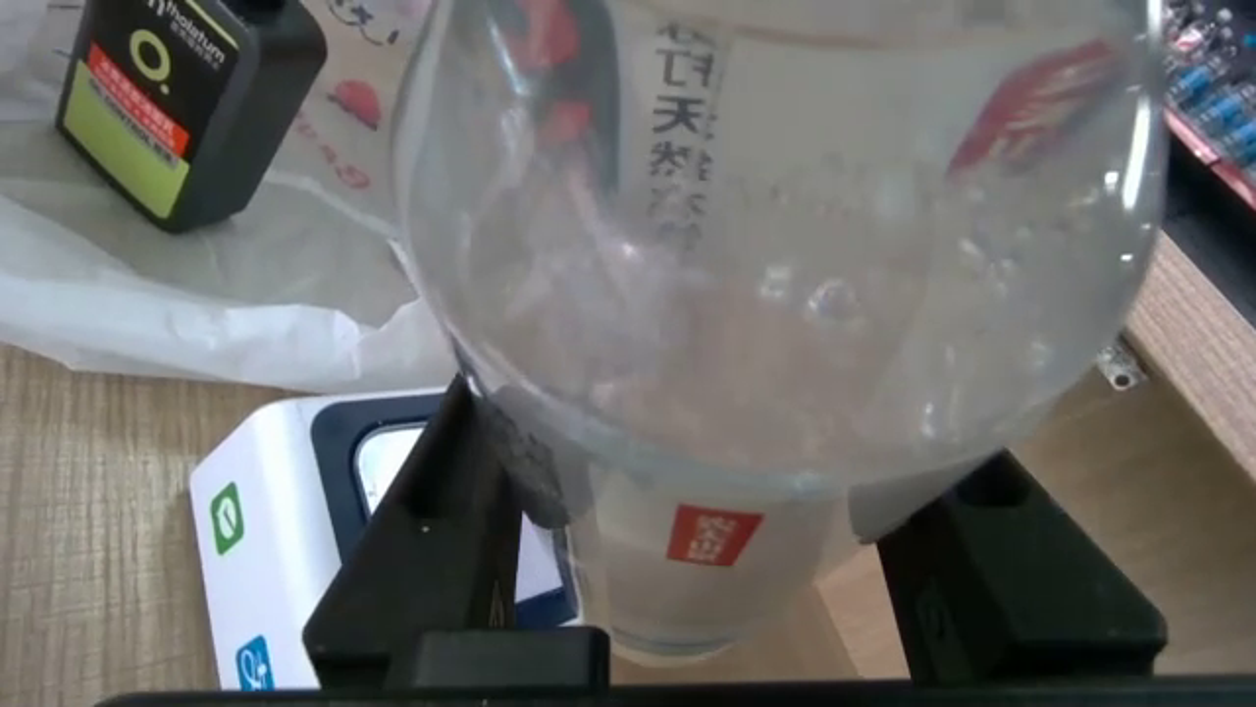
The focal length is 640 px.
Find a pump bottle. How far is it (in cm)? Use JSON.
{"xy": [187, 99], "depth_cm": 21.8}
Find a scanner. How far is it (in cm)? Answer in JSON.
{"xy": [338, 456], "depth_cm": 18.1}
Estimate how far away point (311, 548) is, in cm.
16.4
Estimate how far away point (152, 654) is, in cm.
17.3
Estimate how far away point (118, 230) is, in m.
0.234
